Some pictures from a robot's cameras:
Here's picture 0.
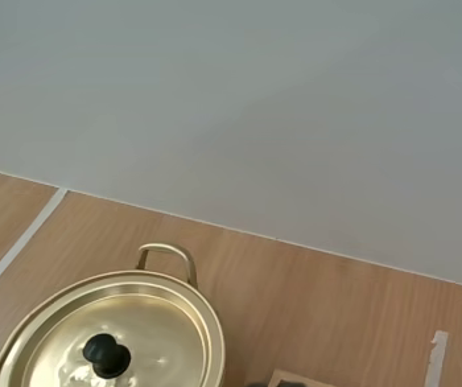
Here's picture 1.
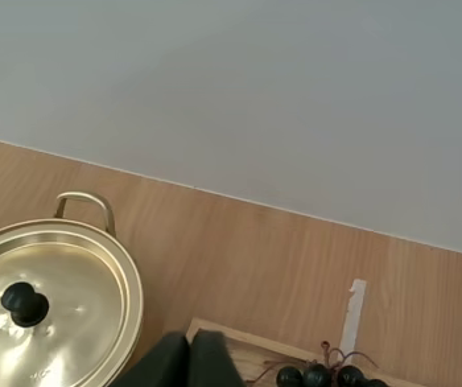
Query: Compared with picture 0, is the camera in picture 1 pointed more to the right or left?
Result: right
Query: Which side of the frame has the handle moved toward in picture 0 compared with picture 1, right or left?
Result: right
